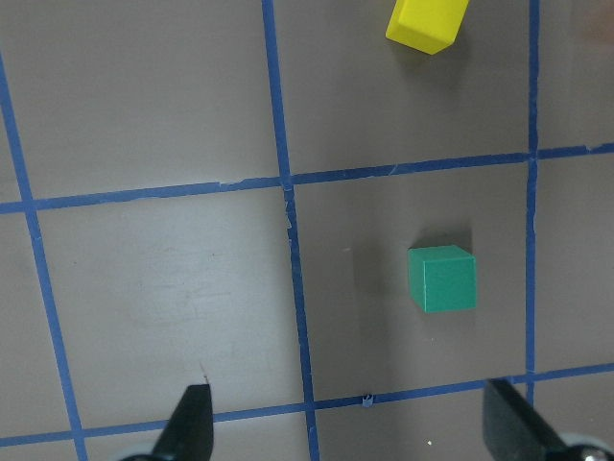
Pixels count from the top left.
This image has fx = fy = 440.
Query: For alignment with the green block, would you move the gripper left or right?
Result: right
Query: How far in front of the tool tip does the green block sit along the tool axis, ignoring sideways offset? Measure in cm. Just the number.
Result: 24.0
